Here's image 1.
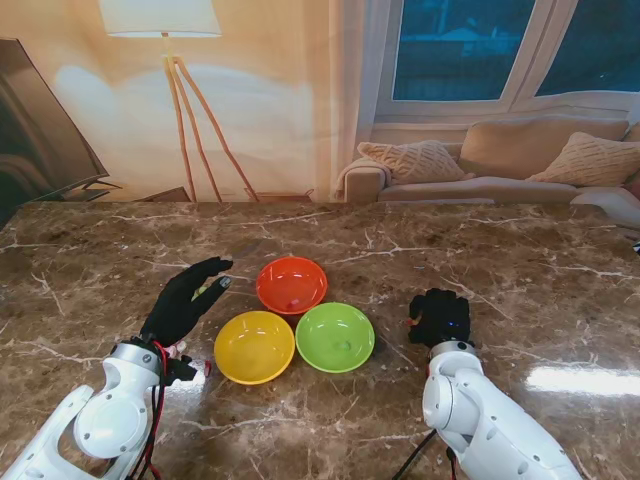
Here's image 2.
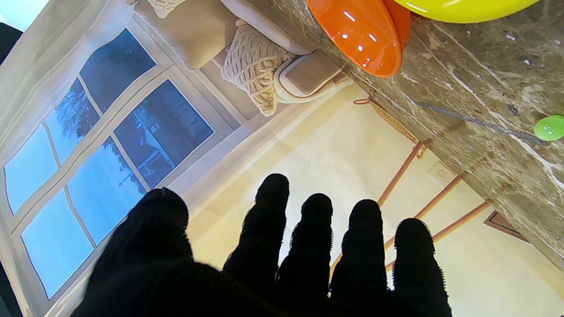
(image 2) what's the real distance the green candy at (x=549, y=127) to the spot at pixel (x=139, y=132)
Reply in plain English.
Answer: Going straight from the green candy at (x=549, y=127) to the spot at pixel (x=139, y=132) covers 71.9 centimeters.
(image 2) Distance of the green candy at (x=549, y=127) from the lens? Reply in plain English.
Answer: The camera sees the green candy at (x=549, y=127) at a depth of 18.2 centimeters.
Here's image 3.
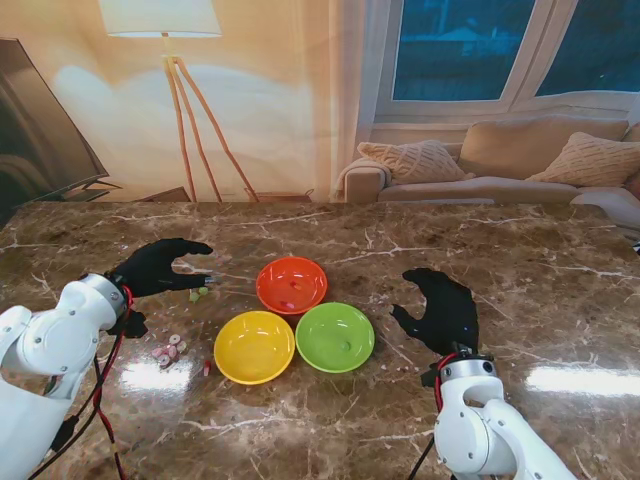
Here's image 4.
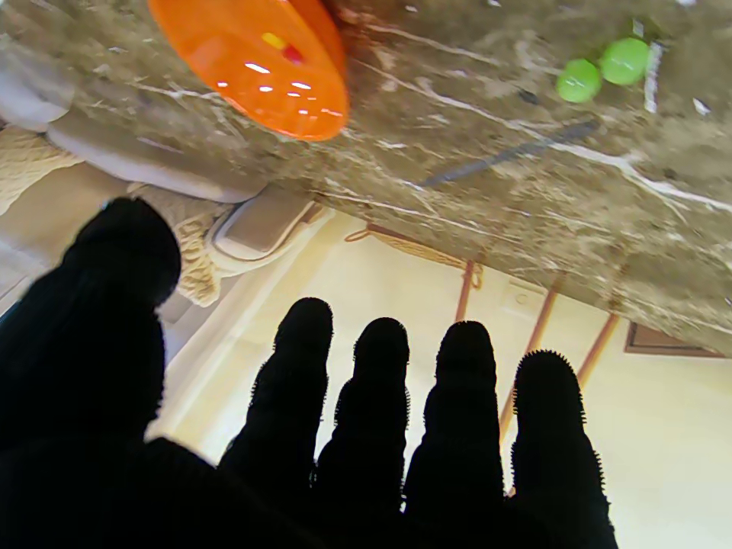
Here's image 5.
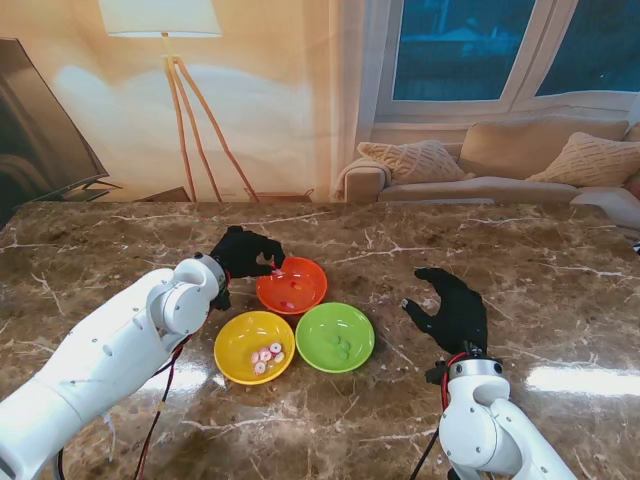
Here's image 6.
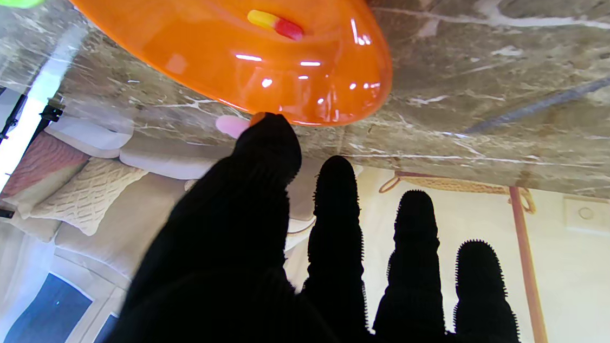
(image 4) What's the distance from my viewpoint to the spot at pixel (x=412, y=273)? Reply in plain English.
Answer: The camera's distance to the spot at pixel (x=412, y=273) comes out to 51.9 centimeters.
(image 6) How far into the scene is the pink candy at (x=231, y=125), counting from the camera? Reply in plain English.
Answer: The camera is separated from the pink candy at (x=231, y=125) by 42.8 centimeters.
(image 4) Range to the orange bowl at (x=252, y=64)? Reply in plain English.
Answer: Along the camera's viewing axis, the orange bowl at (x=252, y=64) is 30.0 centimeters out.
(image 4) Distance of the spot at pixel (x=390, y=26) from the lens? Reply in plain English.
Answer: As far as I can tell, the spot at pixel (x=390, y=26) is 25.3 centimeters from the camera.
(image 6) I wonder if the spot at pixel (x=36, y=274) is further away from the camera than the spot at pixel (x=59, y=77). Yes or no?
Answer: yes
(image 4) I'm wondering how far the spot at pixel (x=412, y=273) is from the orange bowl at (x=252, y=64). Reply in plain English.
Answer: Straight-line distance, the orange bowl at (x=252, y=64) to the spot at pixel (x=412, y=273): 30.1 centimeters.
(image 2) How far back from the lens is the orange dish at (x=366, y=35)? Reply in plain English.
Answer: The z-distance from the camera to the orange dish at (x=366, y=35) is 26.4 centimeters.
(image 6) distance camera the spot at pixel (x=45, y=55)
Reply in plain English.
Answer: The estimated depth of the spot at pixel (x=45, y=55) from the camera is 37.7 centimeters.
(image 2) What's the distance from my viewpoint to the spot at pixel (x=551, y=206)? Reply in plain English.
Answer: The depth of the spot at pixel (x=551, y=206) is 27.8 centimeters.
